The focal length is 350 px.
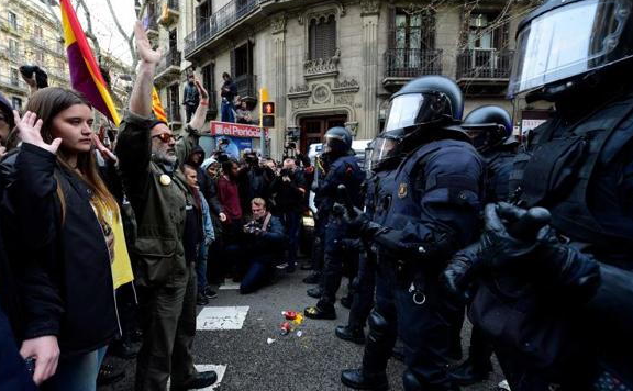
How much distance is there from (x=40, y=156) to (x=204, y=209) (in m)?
3.06

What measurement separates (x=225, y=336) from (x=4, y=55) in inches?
1768

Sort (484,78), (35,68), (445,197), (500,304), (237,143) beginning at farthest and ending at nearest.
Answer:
(484,78) > (237,143) > (35,68) > (445,197) > (500,304)

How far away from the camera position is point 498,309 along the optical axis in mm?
1270

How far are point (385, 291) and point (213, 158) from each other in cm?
413

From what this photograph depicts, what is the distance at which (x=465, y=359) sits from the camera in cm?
311

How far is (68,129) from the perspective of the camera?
1.52 metres

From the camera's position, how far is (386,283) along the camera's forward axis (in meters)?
2.34

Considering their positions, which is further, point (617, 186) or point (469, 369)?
point (469, 369)

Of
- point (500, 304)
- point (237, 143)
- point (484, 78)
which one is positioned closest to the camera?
point (500, 304)

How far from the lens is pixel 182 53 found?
2338cm

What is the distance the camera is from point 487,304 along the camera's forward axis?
1336mm

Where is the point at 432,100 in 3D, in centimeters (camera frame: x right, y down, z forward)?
(75, -61, 224)

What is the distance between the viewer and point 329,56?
14442mm

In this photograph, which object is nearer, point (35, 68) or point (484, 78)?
point (35, 68)

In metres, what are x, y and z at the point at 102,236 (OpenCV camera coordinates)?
(-0.91, 0.18, 1.46)

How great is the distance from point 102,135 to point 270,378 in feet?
9.06

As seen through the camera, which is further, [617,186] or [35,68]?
[35,68]

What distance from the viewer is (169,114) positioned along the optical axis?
25577 millimetres

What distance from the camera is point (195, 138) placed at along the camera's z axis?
2796 mm

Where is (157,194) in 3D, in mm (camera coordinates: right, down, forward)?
(-924, -3, 2004)

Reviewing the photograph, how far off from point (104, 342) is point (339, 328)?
2.47 meters

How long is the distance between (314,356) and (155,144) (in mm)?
2232
